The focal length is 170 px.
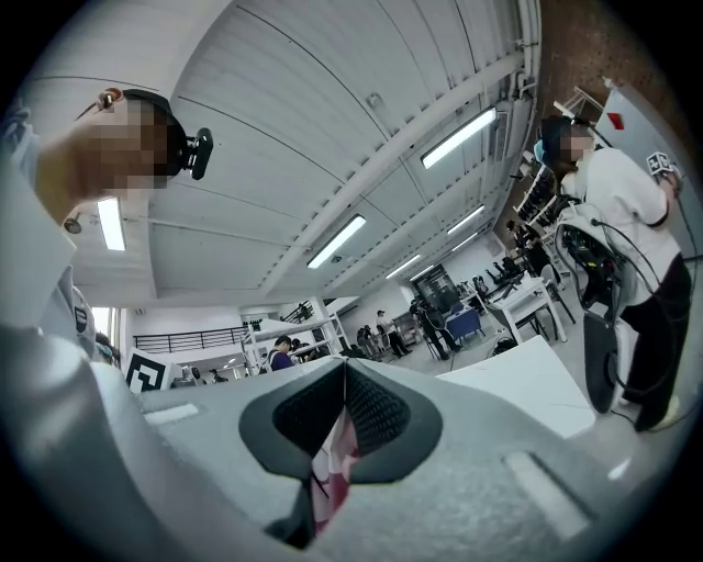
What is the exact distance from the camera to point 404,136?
1.474m

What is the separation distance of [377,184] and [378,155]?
1.750ft

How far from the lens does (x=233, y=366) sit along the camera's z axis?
273.84 inches

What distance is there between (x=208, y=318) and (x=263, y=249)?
21.960 ft

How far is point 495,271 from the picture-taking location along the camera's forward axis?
4.196 m

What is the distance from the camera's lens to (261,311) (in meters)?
6.950

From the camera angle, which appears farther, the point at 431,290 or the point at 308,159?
the point at 431,290

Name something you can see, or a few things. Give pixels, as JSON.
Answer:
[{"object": "tablecloth", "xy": [328, 471]}]

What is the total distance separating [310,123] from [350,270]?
134.73 inches

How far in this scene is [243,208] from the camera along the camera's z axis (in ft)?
5.243

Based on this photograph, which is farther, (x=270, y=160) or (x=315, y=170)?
(x=315, y=170)

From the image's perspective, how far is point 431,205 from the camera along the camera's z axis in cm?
313.0

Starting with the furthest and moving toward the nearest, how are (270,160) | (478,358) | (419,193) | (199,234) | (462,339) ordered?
(462,339), (419,193), (478,358), (199,234), (270,160)

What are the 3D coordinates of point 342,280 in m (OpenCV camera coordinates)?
(-0.178, 0.129, 4.452)

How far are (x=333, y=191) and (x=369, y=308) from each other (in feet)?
12.873

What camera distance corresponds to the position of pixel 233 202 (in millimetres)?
1476

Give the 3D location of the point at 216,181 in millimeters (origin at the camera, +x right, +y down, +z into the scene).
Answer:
(-1251, -895, 1195)

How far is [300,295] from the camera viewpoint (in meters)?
4.116
